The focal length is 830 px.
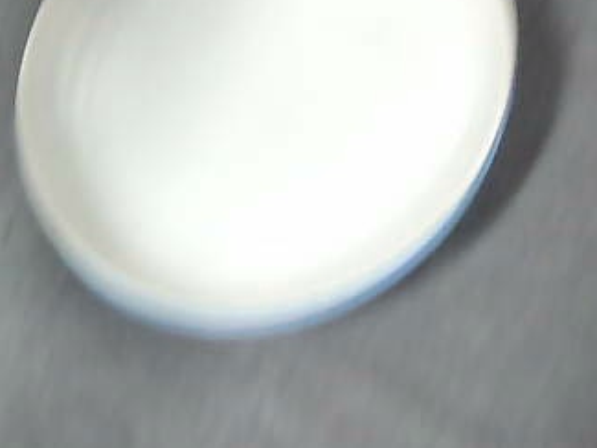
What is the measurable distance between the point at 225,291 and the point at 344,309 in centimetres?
4.6

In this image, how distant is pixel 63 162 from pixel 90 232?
3.9 centimetres

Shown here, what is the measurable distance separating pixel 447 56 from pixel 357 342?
0.11m

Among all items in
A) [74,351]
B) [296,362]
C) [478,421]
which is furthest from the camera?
[74,351]

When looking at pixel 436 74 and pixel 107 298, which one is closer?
pixel 436 74

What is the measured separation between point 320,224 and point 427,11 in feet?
0.31

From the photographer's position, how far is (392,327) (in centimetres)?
31.1

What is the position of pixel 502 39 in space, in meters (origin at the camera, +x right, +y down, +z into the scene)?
(0.072, -0.065, 0.306)

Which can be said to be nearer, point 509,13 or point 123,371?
point 509,13

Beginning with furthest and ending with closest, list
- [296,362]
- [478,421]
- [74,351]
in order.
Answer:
1. [74,351]
2. [296,362]
3. [478,421]

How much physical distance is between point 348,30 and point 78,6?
122 millimetres

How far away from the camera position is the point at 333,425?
30.5cm

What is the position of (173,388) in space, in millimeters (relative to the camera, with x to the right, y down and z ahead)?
(-50, 66, 327)

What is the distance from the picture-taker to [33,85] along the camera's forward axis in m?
0.36

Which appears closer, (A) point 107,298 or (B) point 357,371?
(B) point 357,371

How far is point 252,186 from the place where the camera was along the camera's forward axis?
0.34m

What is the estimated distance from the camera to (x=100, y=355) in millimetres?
341

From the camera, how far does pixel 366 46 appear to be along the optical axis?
0.34m

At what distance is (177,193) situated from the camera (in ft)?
1.13

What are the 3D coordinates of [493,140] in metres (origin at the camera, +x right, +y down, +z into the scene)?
(0.067, -0.028, 0.295)

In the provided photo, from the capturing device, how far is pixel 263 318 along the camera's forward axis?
304 millimetres

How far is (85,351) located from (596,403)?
7.86 inches

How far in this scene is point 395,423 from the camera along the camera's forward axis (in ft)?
0.98
